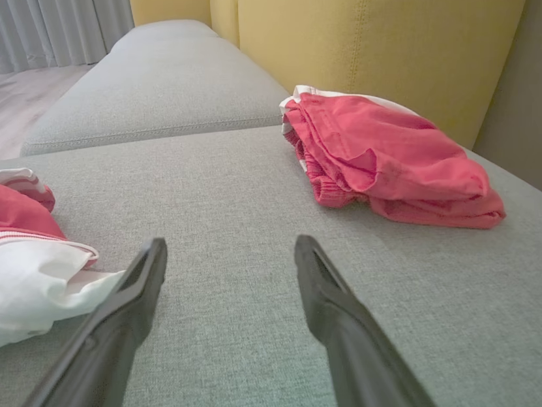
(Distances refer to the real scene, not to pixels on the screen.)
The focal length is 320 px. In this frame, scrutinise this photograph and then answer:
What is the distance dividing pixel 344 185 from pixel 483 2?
0.488 meters

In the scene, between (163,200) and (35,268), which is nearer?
(35,268)

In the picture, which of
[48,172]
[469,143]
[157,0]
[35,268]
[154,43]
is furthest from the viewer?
[157,0]

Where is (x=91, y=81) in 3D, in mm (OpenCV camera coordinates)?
(-454, -312, 773)

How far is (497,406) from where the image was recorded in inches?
5.87

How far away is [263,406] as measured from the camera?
0.461 ft

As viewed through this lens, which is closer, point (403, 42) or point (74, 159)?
point (74, 159)

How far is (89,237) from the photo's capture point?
21.8cm

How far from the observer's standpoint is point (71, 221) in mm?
233

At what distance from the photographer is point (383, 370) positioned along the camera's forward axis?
0.065 metres

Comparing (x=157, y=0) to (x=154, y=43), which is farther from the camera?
(x=157, y=0)

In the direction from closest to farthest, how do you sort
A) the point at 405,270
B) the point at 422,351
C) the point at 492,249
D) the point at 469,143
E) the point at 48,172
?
the point at 422,351
the point at 405,270
the point at 492,249
the point at 48,172
the point at 469,143

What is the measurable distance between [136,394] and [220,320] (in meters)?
0.055

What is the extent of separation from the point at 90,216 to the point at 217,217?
0.102m

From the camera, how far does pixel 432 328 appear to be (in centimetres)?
18.0

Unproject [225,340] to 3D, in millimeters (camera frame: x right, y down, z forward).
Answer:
(-24, 72, 163)

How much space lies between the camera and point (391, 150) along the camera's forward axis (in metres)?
0.280

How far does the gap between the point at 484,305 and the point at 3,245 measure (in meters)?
0.262

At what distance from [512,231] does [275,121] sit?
42.3 cm

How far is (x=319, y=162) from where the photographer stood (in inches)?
10.36

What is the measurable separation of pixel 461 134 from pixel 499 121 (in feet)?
0.209

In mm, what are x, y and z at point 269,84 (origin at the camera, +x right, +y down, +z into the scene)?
(-7, -259, 721)

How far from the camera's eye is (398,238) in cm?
23.7
